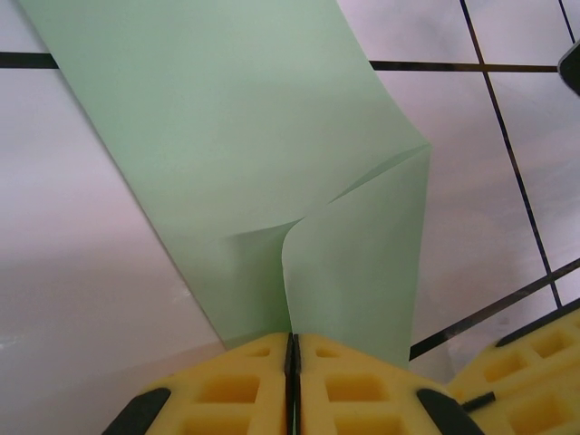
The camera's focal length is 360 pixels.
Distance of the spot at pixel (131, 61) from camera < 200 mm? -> yes
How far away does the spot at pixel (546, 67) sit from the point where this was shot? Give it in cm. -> Its depth is about 19.3 cm.
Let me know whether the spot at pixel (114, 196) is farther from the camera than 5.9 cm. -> yes
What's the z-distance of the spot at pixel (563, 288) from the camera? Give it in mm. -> About 161 mm.
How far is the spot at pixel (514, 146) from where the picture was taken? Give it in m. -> 0.164 m, roughly.
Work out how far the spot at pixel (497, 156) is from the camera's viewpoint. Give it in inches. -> It's 6.2 in away.
